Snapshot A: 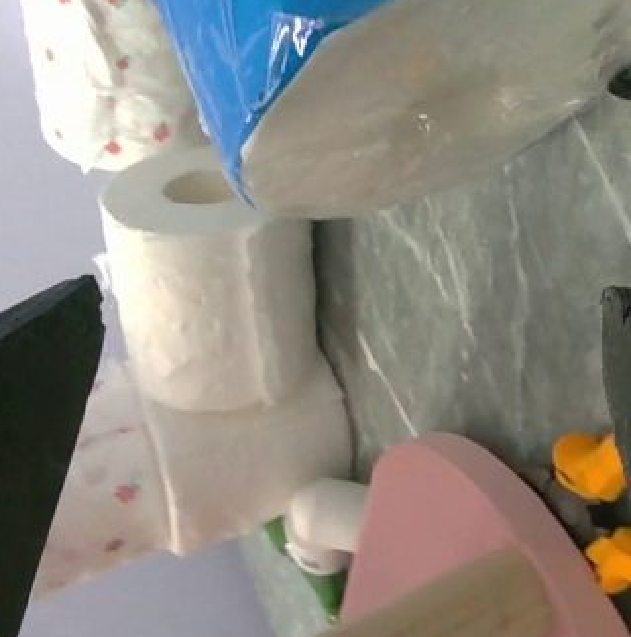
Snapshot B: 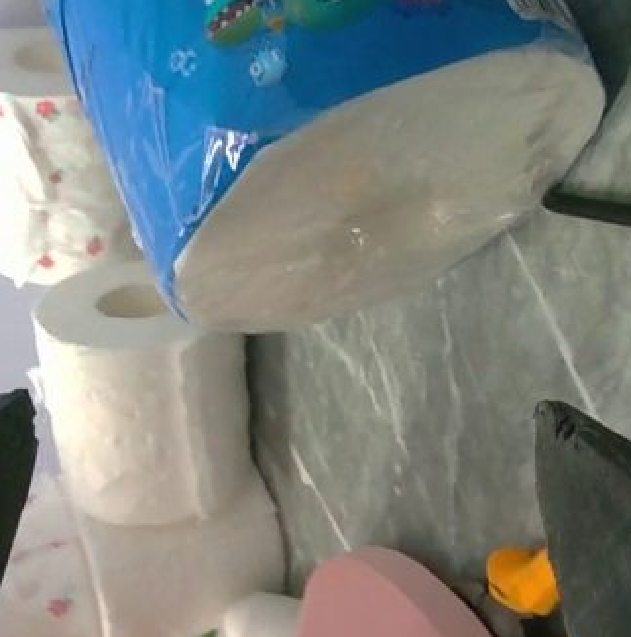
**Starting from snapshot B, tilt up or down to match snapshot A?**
Down.

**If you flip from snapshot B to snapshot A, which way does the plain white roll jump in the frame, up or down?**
Up.

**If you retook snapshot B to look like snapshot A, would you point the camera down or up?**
Down.

